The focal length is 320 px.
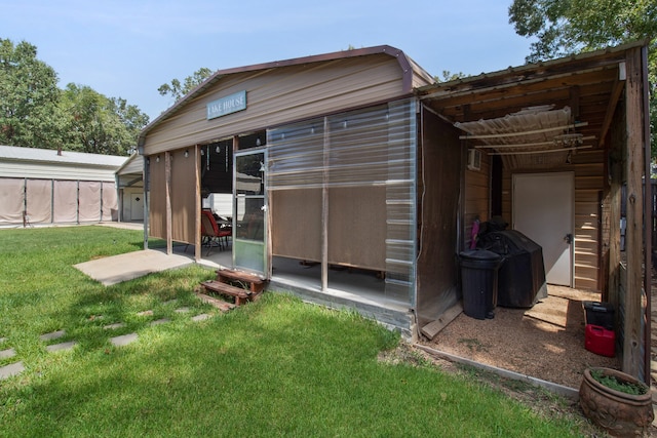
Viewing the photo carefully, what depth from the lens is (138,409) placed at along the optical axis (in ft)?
7.38

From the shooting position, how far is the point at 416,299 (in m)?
3.51

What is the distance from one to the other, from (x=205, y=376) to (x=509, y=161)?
604 cm

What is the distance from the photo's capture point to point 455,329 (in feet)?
12.6

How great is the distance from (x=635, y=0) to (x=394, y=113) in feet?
24.1

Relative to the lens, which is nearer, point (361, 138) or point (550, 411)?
point (550, 411)

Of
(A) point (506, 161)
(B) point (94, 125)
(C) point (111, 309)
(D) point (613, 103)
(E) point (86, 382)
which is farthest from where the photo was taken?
(B) point (94, 125)

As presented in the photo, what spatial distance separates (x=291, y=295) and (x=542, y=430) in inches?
129

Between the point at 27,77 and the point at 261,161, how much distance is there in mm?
33336

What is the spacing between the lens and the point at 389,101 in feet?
11.9

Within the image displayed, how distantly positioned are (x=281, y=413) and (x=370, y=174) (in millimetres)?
2622

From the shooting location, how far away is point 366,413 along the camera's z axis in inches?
87.3

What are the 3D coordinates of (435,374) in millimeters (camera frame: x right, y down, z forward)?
(912, 1327, 2750)

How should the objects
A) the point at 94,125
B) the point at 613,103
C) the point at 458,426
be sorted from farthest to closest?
the point at 94,125, the point at 613,103, the point at 458,426

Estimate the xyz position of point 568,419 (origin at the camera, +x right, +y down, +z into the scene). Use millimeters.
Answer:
(1672, 1396, 2256)

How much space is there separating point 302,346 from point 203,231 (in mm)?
5545

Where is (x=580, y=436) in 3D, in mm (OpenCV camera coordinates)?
(1593, 1376, 2045)

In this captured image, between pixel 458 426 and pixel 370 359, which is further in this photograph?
pixel 370 359

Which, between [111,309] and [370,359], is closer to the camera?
[370,359]

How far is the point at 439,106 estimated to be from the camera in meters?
3.76

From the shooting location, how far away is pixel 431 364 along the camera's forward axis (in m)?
3.02

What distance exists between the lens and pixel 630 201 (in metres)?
2.47

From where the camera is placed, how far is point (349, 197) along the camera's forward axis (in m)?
4.10
